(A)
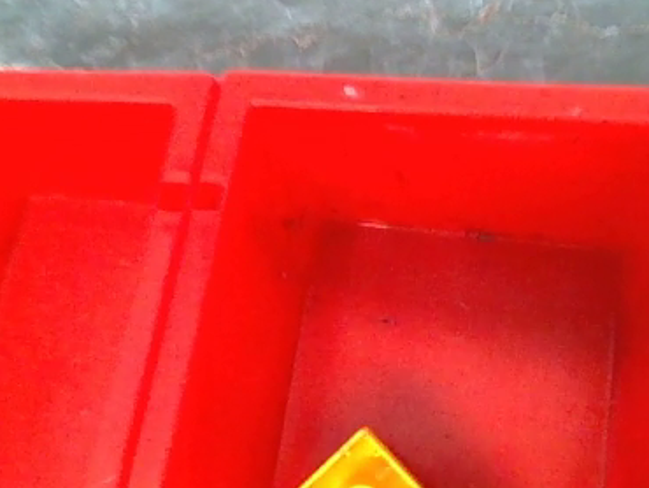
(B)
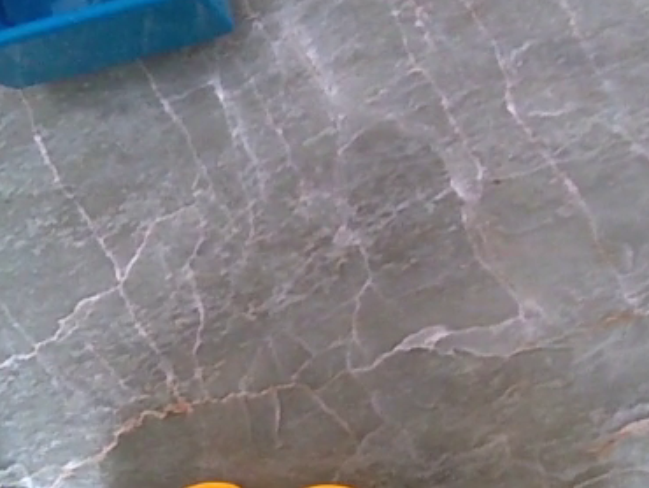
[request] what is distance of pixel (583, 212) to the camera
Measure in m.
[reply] Approximately 0.093 meters
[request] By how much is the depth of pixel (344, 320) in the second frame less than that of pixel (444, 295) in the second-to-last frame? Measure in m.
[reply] 0.126 meters
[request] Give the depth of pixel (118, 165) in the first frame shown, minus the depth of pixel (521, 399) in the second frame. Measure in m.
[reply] 0.127 meters
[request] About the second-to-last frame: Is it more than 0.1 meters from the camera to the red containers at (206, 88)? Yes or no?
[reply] Yes
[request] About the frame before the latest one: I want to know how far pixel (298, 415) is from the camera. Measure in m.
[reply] Approximately 0.219 meters
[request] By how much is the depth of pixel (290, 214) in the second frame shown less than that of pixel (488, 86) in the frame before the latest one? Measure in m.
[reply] 0.064 meters
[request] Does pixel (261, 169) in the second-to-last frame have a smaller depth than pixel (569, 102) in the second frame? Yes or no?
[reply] No
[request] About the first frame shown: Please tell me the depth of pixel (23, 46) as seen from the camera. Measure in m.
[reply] Approximately 0.300 meters
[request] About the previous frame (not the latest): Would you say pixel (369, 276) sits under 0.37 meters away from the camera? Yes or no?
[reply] Yes
